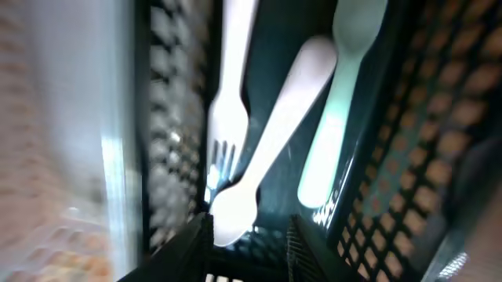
Question: What left-right shift would put the TCP in line with the white utensil handle at x=312, y=66?
[A] right by 35 millimeters
[B] left by 35 millimeters
Answer: [A] right by 35 millimeters

Question: Estimate how far the white spoon at x=234, y=208 sits to the left or right of the gripper tips. I need it in millimeters.
Answer: Left by 11 millimeters.

Question: Range to the white utensil handle at x=312, y=66?
[A] 304 millimeters
[B] 656 millimeters
[C] 141 millimeters
Answer: [C] 141 millimeters

Question: Relative to my fingertips, how far to the side is the white plastic fork at x=229, y=120 in millimeters?
Answer: Left by 12 millimeters.

Question: If the hand keeps moving straight where it points, how far until the fingertips are level with the white spoon at x=234, y=208?
[A] 37 millimeters
[B] 72 millimeters
Answer: [B] 72 millimeters

Question: How much further along its pointing direction must the tool tip go to reach the level of the white plastic fork at x=229, y=120?
[A] 76 millimeters
[B] 40 millimeters
Answer: [A] 76 millimeters

